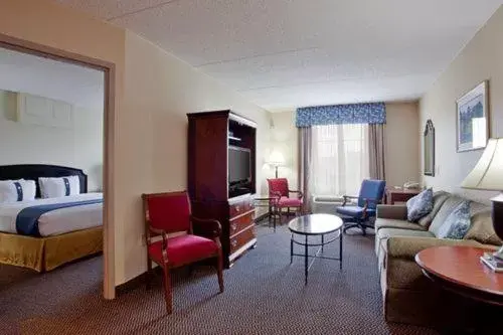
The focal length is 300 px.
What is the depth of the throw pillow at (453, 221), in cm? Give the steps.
Edge pixels: (469, 200), (442, 238)
Actual span ≈ 38.6 cm
Apparent span = √((469 − 442)² + (238 − 200)²) = 47 px
Depth = focal length × actual span / apparent span = 300 × 38.6 / 47 = 246.4 cm
